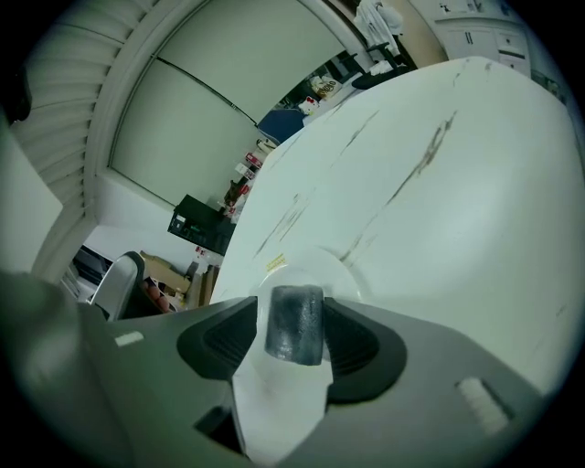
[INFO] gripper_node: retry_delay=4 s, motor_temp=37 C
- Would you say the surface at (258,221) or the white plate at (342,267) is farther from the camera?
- The surface at (258,221)
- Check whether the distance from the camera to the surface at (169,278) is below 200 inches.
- Yep
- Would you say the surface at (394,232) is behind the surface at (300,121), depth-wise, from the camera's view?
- Nope
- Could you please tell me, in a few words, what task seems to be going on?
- Gripping a dark grey block
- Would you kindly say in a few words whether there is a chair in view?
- Yes, there is.
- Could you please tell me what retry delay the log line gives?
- The retry delay is 4 s.
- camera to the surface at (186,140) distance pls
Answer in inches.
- Approx. 57.5 inches
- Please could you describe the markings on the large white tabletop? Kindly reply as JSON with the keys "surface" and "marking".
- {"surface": "white tabletop", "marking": "brownish marble-like streaks"}
